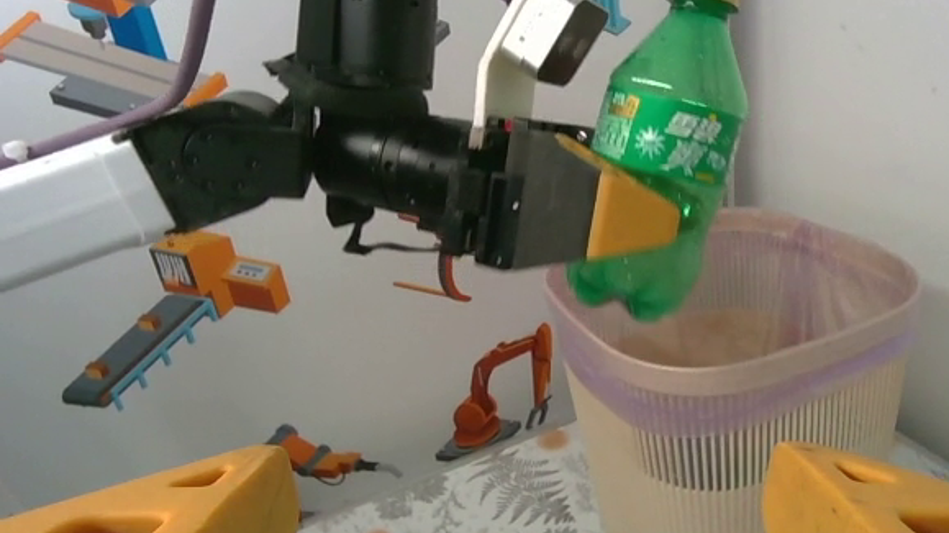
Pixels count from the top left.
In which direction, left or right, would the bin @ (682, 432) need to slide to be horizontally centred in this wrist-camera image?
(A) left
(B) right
A
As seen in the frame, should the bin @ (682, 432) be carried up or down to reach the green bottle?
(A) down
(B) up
B
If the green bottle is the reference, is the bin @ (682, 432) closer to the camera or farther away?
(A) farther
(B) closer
A
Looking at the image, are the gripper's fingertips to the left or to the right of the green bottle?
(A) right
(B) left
B
